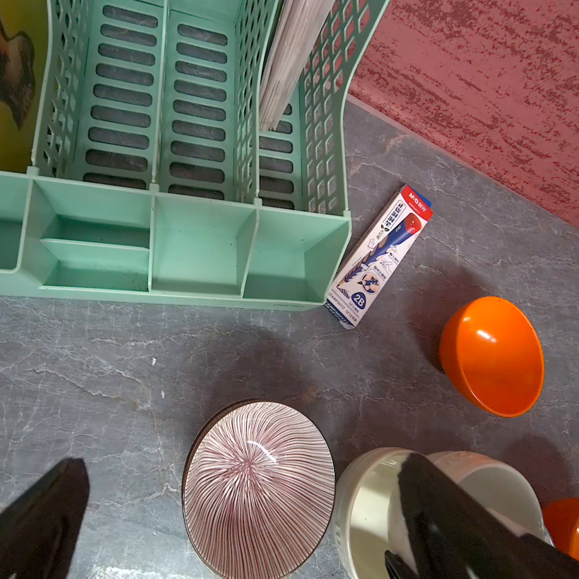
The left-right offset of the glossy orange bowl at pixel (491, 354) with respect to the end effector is 28cm to the right.
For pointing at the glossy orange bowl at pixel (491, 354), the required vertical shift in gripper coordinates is down.
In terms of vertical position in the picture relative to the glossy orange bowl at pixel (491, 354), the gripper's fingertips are further down.
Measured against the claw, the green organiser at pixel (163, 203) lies left.
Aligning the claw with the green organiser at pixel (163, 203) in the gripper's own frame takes 6cm to the left and 3cm up.
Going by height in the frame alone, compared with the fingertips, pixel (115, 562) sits lower.
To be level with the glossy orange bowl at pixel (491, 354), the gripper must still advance 23cm.
